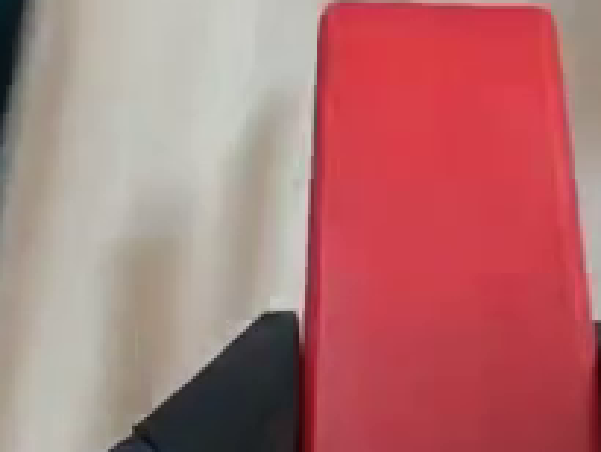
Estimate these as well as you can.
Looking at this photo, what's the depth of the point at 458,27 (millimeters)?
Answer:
111 mm
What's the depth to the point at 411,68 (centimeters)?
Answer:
10.8 cm
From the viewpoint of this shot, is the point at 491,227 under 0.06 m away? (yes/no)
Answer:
no
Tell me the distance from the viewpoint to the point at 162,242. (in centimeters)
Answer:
27.7 cm
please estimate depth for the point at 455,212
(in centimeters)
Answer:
9.9 cm
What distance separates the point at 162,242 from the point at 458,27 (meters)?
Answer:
0.177 m
